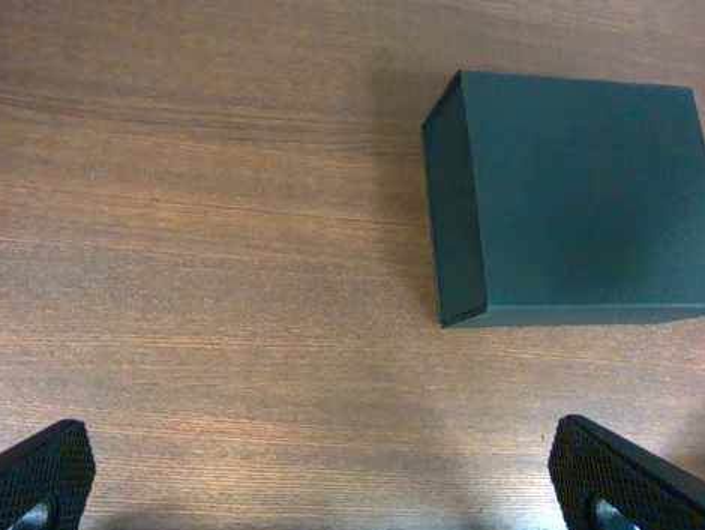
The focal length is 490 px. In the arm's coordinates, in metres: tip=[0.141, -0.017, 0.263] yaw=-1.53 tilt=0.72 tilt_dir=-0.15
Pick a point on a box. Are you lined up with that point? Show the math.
Box: at (579, 233)
Spot straight below the gripper: (263, 406)
Gap right in the image ~ 0.213 m
Gap up in the image ~ 0.121 m
Image right, in the arm's axes = (cos(yaw), sin(yaw)) = (cos(-1.53), sin(-1.53)) = (0.041, -0.999)
Image up, in the arm's axes = (-sin(yaw), cos(yaw)) = (0.999, 0.041)
Move = gap right * image right + gap up * image up = 0.213 * (0.041, -0.999) + 0.121 * (0.999, 0.041) = (0.130, -0.208) m
Target = tip + move = (0.141, -0.017) + (0.130, -0.208) = (0.271, -0.225) m
Length of the move = sqrt(0.130**2 + (-0.208)**2) = 0.245 m
Lined up (within 0.02 m)? 0.245 >= 0.02, so no
